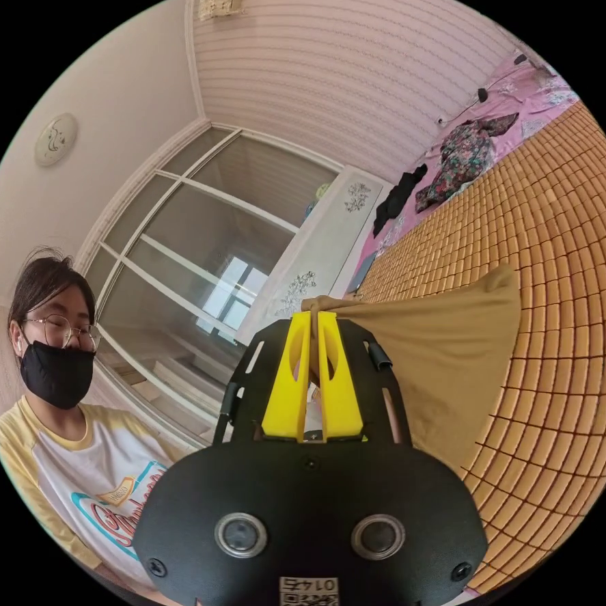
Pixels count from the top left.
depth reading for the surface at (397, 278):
63.8 cm
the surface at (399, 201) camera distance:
104.1 cm
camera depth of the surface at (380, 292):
72.5 cm
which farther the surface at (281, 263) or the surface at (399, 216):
the surface at (281, 263)
